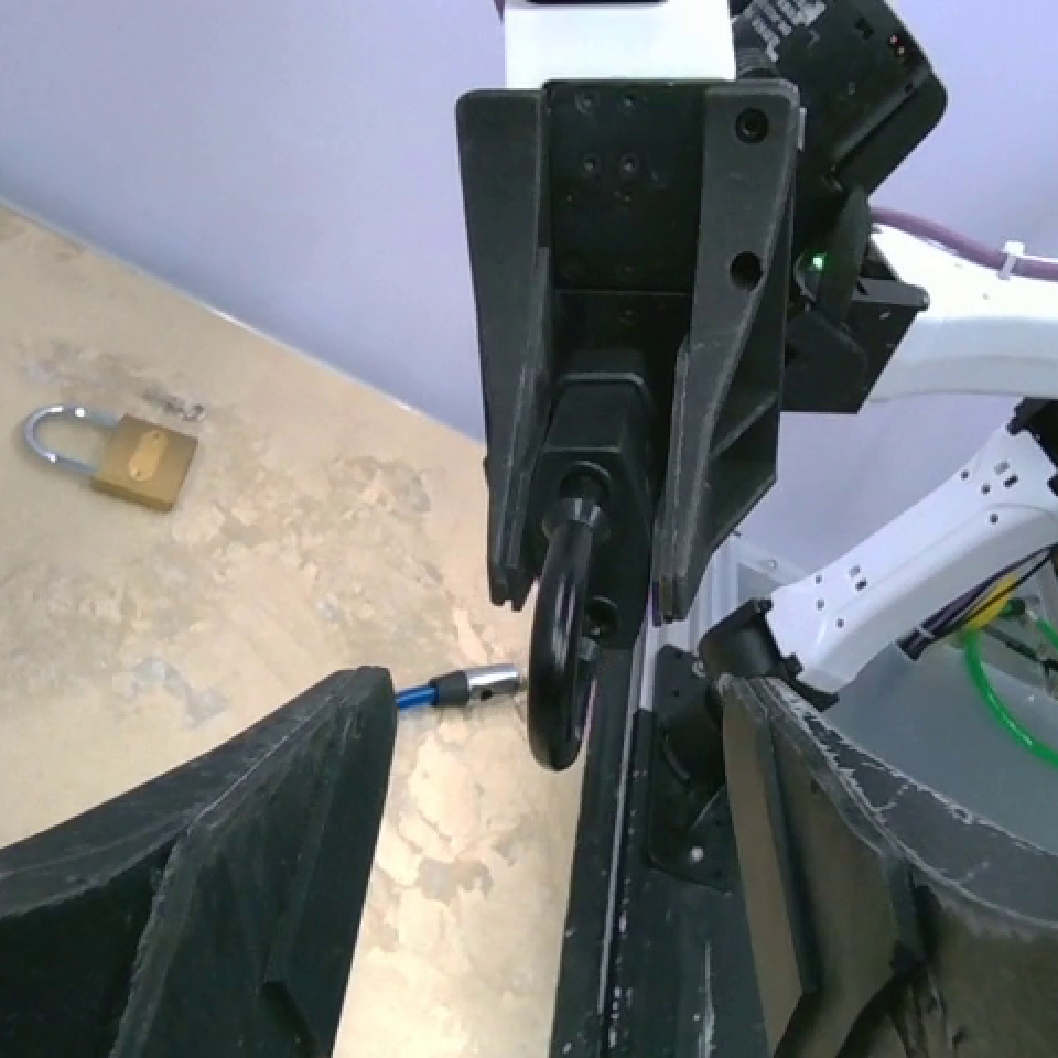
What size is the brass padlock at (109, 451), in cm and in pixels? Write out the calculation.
Real size ≈ 10.6 cm
Edges: (25, 423), (186, 477)
Apparent size = √((186 − 25)² + (477 − 423)²) = 170 px
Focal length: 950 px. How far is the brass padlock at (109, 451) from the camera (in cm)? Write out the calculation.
Depth = focal length × real size / apparent size = 950 × 10.6 / 170 = 59.2 cm
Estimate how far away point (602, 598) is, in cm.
19.8
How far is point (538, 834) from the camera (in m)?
0.61
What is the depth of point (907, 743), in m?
0.86
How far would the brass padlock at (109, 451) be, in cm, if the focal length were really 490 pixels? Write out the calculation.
Depth = focal length × real size / apparent size = 490 × 10.6 / 170 = 30.6 cm
